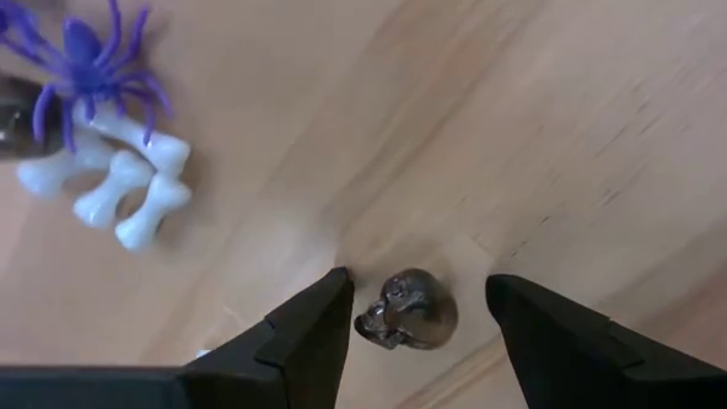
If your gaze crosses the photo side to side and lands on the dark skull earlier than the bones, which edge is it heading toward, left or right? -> Left.
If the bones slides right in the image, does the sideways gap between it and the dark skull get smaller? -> Yes.
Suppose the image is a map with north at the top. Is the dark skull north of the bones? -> No.
